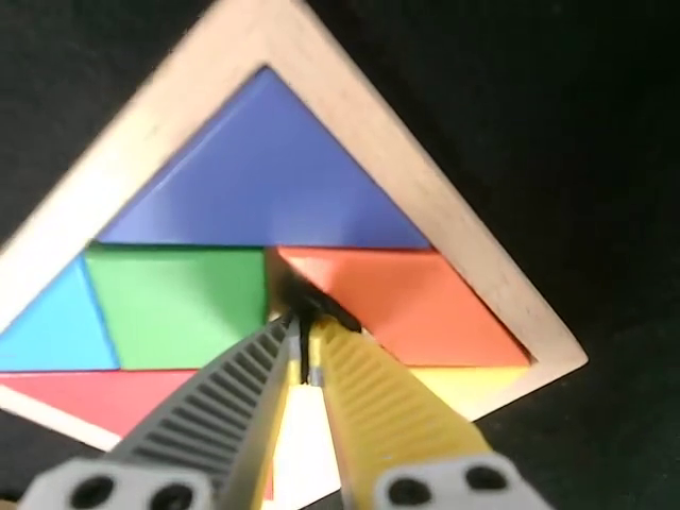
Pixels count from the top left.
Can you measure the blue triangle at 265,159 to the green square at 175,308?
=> 44 mm.
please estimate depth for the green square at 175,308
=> 110 mm.
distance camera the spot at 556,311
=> 119 mm.
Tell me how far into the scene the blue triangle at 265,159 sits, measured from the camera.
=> 88 mm.
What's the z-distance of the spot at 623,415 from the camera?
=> 151 mm.
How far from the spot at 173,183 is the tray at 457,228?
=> 56 mm.
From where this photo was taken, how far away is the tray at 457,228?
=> 99 mm.
